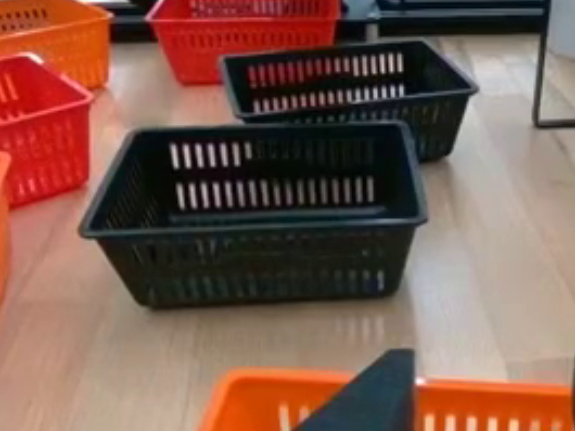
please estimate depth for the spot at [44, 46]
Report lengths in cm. Approximately 63.5 cm.
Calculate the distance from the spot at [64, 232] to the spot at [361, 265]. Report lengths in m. Approximately 0.189 m.
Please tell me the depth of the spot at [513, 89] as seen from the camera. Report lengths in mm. Approximately 615 mm.
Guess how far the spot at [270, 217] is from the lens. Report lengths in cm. Approximately 43.0 cm.
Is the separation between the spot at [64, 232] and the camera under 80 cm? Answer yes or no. Yes.
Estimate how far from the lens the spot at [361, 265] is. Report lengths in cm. Approximately 34.9 cm.
